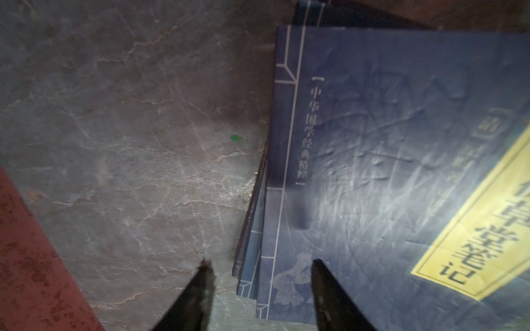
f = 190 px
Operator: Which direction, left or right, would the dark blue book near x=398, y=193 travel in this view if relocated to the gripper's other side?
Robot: left
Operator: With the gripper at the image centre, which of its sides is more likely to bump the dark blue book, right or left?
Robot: right
